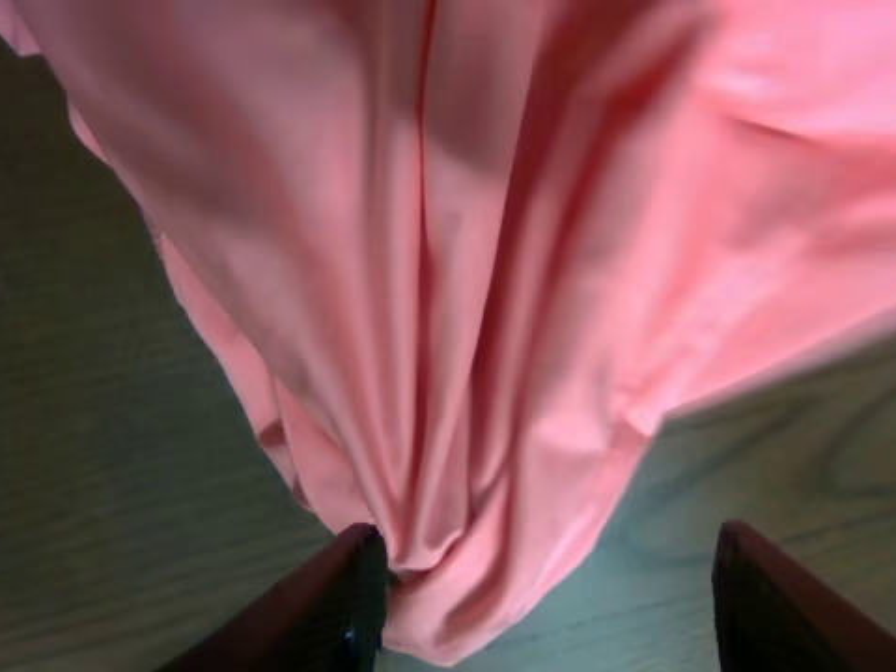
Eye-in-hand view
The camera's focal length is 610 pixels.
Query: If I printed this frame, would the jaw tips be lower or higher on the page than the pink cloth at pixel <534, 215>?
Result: The jaw tips are lower in the frame.
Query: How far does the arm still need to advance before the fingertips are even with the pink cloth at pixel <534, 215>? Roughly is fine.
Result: The pink cloth at pixel <534, 215> is 4 inches ahead.
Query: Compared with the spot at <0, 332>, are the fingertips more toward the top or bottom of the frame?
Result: The fingertips are nearer the bottom of the frame than the spot at <0, 332>.
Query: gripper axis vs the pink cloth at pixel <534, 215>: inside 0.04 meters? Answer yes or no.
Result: yes
